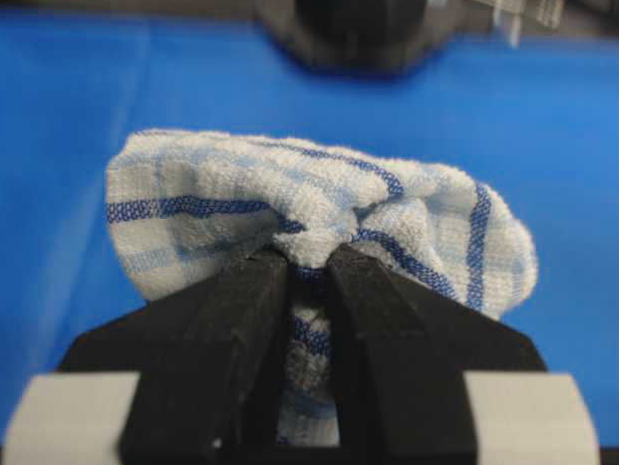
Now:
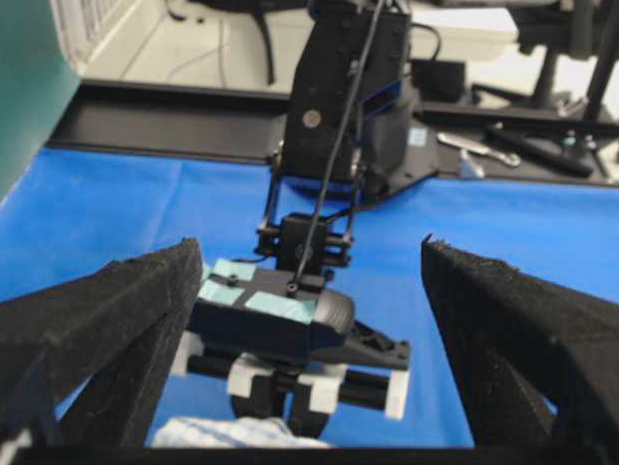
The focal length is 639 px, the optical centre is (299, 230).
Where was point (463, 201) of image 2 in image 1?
[494, 77]
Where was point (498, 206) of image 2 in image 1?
[535, 83]
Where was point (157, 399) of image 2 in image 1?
on the gripper
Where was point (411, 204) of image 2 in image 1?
[431, 82]
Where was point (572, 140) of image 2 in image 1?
out of view
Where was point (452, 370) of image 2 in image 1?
on the gripper
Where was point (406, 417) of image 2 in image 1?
hidden
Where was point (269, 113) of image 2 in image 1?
out of view
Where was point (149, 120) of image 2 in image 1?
out of view
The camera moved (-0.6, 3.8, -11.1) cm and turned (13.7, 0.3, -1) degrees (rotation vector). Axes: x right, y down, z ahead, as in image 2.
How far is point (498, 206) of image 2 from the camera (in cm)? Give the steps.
Match in image 1: (535, 83)
Lens distortion: small
With the camera's turn undone = (535, 83) rotated by (-13.7, -0.3, 1) degrees = (527, 242)
Shift in y = 242 - 206 = 36 px
Pixels from centre = 242 - 230 = 12 px
Depth = (focal length · move down - pixels from centre · move ahead) / shift = (639 · 3.8 - 12 · (-11.1)) / 36 = (2428.2 - (-133.2)) / 36 = 2561.4 / 36 = 71.2 cm
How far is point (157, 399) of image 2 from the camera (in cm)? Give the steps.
Match in image 1: it moves with the camera, so can't triangulate
Depth ≈ 13.9 cm
